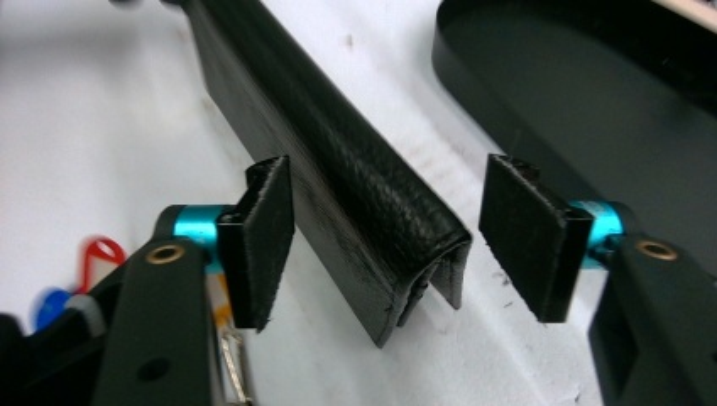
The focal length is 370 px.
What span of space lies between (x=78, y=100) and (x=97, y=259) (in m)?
0.152

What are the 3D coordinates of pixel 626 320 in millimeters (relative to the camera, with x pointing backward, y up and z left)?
(-65, -21, -48)

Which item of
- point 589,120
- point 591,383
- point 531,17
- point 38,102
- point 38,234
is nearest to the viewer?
point 591,383

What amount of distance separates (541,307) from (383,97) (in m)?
0.190

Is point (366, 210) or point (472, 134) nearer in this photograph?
point (366, 210)

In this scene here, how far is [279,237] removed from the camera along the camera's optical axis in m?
0.091

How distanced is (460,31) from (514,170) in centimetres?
22.9

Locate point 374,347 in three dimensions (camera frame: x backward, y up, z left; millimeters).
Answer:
(-157, -62, -7)

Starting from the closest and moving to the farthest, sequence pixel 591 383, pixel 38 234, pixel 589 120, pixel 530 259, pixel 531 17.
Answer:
pixel 530 259
pixel 591 383
pixel 38 234
pixel 589 120
pixel 531 17

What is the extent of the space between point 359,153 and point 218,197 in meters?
0.130

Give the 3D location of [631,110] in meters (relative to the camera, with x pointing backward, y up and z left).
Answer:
(-0.231, 0.058, -0.174)

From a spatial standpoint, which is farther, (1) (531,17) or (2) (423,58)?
(1) (531,17)

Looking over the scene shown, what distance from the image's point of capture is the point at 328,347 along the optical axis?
158mm

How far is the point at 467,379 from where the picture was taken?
0.149 metres

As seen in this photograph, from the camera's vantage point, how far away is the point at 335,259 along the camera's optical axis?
5.97 inches

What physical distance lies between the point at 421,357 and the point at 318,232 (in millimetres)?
68

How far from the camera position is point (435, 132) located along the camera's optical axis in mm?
227

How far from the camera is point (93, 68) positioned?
0.275 metres

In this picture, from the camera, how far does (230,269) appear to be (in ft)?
0.242

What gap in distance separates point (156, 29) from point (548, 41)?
12.32 inches

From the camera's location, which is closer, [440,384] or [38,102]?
[440,384]

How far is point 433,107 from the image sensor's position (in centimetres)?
23.9

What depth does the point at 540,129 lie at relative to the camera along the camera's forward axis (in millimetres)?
226
